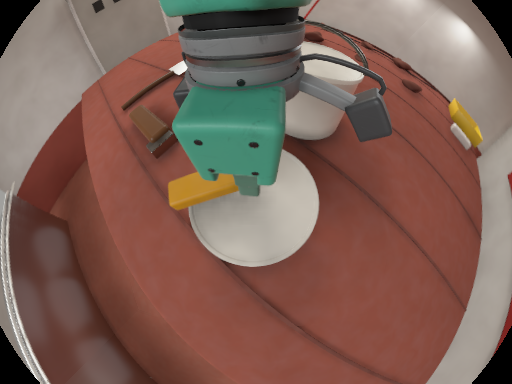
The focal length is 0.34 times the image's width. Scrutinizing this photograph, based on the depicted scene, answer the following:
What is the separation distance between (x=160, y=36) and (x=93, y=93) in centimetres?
104.5

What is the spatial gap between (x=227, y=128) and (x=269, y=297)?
0.285 meters

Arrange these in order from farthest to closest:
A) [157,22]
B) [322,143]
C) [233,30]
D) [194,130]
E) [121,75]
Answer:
[157,22], [121,75], [322,143], [194,130], [233,30]

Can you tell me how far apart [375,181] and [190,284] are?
446mm

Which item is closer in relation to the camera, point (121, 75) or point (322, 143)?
point (322, 143)

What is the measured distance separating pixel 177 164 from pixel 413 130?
76.7cm

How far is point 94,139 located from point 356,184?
854 mm

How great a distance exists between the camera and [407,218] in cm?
30.0

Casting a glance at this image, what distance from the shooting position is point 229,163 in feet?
0.275

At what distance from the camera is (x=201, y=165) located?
8.8 centimetres

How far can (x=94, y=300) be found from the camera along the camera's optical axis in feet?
2.558

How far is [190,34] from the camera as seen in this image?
0.149ft

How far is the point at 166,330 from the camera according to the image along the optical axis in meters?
0.769

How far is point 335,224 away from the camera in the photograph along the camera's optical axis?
12.01 inches

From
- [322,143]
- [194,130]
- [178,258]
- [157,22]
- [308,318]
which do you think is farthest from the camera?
[157,22]

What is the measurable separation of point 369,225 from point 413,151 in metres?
0.338

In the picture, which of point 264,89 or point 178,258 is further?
point 178,258

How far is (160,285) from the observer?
0.864ft

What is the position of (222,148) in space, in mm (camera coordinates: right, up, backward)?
(-14, 19, -72)

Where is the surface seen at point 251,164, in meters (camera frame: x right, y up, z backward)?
(-0.002, 0.013, -0.083)

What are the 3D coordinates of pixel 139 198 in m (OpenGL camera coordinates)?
(-0.266, -0.015, -0.335)

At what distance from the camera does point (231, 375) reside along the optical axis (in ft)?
0.625

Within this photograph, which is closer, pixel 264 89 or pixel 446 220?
pixel 264 89
